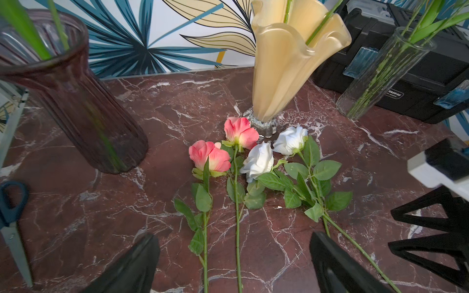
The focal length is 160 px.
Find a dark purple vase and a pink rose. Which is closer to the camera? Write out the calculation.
Dark purple vase: at (100, 127), depth ≈ 23.6 cm
Pink rose: at (241, 134), depth ≈ 34.7 cm
Depths: 23.6 < 34.7
Closer to the camera: dark purple vase
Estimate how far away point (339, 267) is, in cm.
7.0
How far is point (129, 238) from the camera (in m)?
0.27
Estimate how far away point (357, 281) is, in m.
0.06
